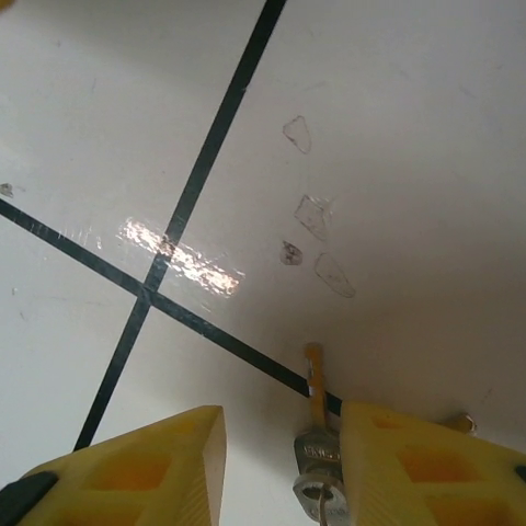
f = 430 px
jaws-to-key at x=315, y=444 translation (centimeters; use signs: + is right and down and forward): [+1, +1, +0]
